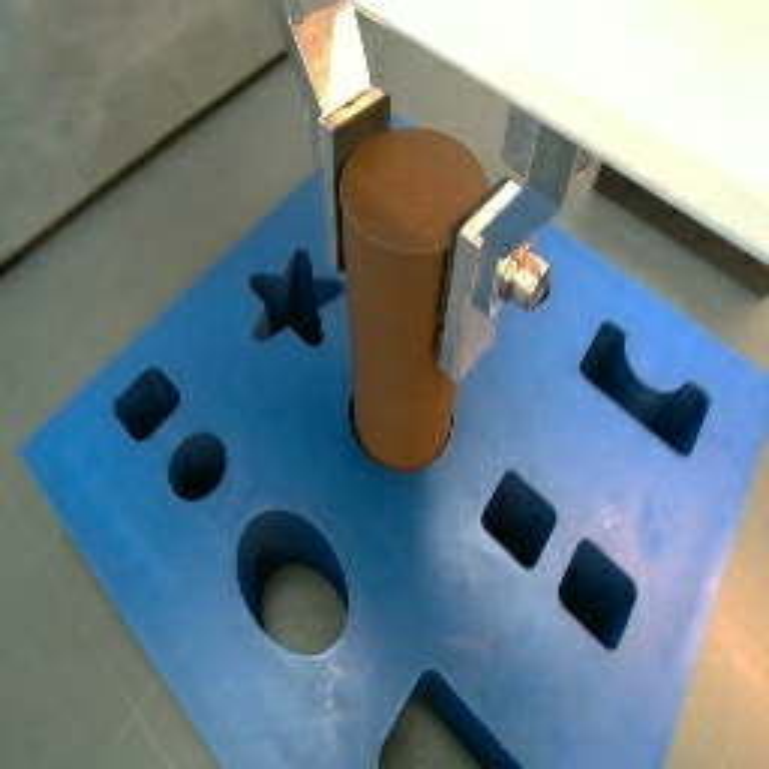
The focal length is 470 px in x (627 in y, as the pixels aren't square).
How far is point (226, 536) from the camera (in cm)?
17.3
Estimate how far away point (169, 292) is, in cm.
28.4
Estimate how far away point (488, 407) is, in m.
0.199
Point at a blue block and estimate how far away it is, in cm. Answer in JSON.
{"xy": [551, 581], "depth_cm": 16.9}
